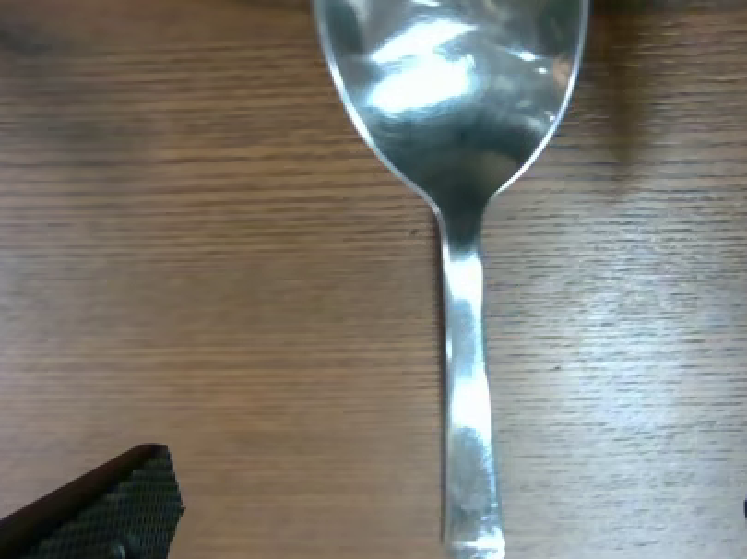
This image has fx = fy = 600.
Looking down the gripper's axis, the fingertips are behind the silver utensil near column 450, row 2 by 0.028 m.
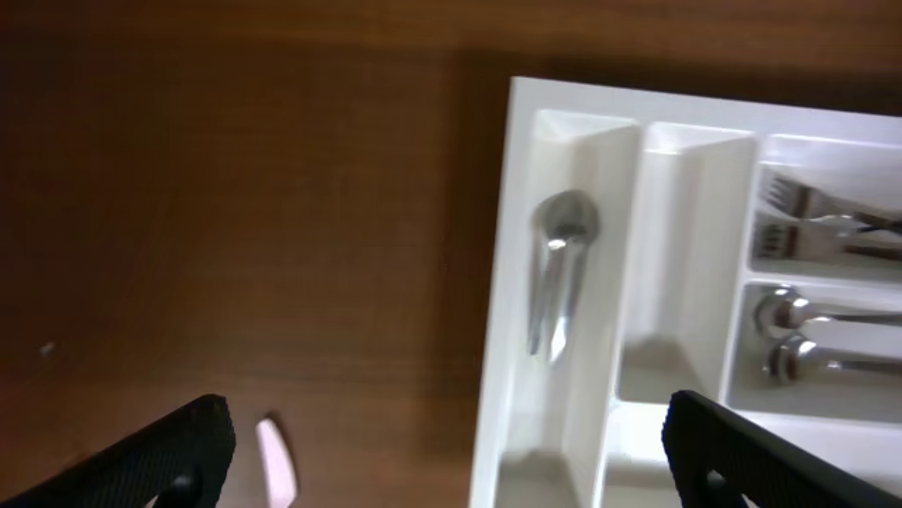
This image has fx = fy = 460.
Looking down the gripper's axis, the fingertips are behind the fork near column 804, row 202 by 0.270 m.
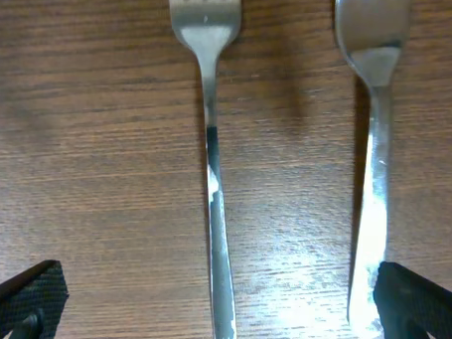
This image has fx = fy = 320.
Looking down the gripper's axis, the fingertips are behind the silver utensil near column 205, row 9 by 0.052 m.
